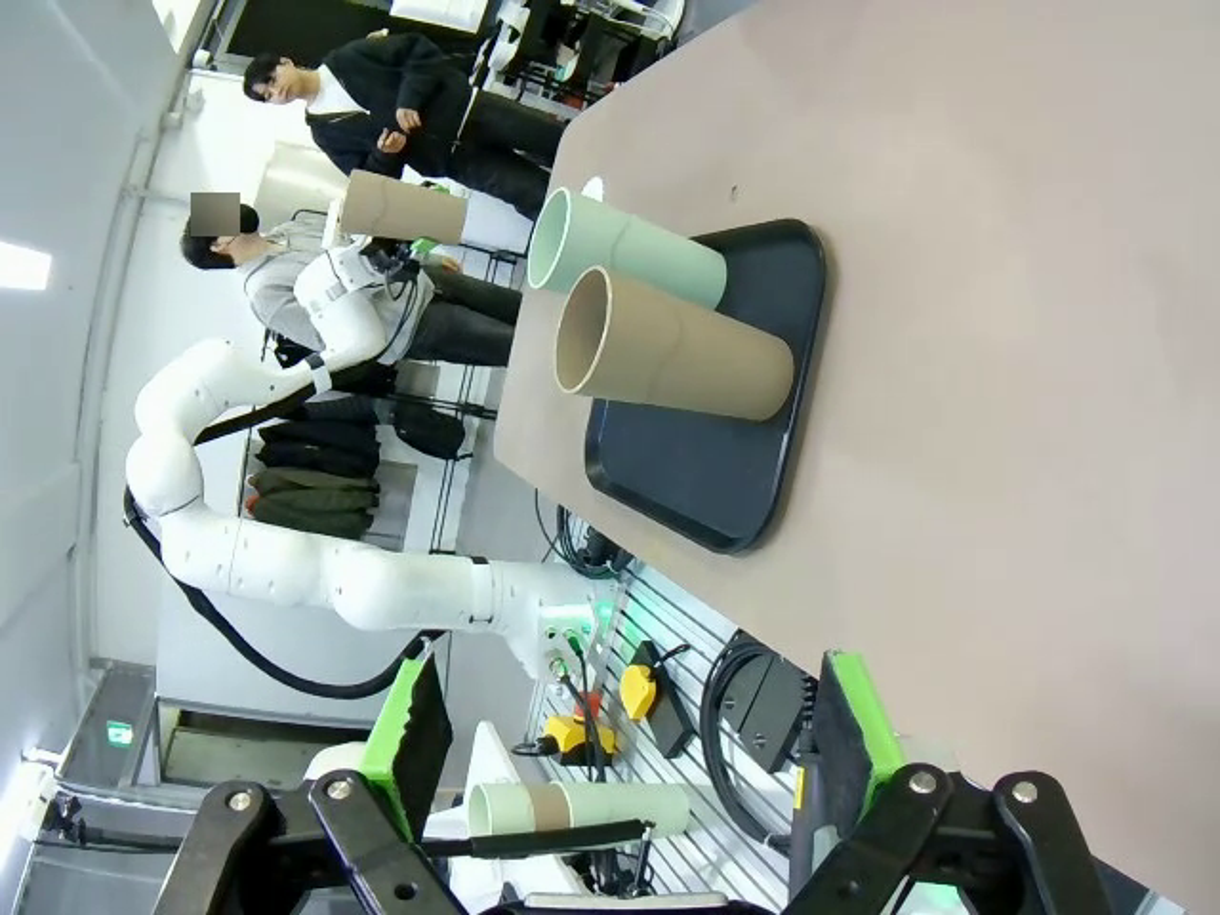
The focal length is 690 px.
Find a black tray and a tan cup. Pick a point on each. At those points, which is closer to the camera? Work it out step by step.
Black tray: at (696, 471), depth ~ 59.0 cm
Tan cup: at (633, 344), depth ~ 42.2 cm
Comparison: 42.2 < 59.0
Closer to the camera: tan cup
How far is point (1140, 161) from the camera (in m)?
0.251
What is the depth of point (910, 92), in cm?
40.3
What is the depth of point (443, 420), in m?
4.131
